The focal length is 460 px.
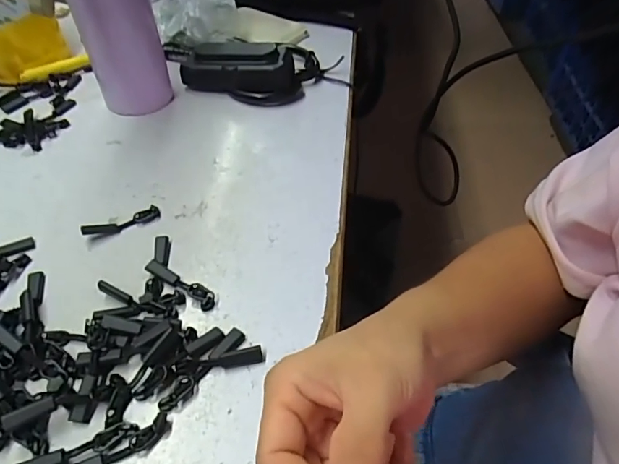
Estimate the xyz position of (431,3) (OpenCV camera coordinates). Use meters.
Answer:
(0.173, -0.325, 0.649)

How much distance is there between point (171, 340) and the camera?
26.2cm

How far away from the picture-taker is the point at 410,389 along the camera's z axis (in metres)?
0.192

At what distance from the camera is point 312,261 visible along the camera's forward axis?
31.6 cm

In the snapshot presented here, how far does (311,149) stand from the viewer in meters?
0.400

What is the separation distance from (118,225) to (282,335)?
0.501 feet

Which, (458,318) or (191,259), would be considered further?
(191,259)

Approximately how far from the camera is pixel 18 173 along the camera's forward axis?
14.73 inches

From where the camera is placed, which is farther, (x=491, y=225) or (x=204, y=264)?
(x=491, y=225)

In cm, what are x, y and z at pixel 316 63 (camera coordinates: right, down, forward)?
(0.7, -17.2, 46.6)

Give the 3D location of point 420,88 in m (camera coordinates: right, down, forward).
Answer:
(0.174, -0.226, 0.717)

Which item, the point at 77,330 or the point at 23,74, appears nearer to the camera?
the point at 77,330

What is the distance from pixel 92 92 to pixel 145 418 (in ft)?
1.121

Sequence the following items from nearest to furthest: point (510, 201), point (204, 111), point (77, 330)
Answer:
1. point (77, 330)
2. point (204, 111)
3. point (510, 201)

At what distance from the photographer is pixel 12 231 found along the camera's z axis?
1.081 ft

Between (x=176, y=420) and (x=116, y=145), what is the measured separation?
25.3 cm

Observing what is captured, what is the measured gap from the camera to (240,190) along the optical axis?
364 mm

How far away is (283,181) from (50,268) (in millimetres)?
180

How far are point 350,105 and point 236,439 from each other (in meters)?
0.316

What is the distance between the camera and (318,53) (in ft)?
1.816

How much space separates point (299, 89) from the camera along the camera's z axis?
17.58 inches

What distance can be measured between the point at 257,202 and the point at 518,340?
208 mm

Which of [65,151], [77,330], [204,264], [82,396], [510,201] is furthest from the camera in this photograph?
[510,201]
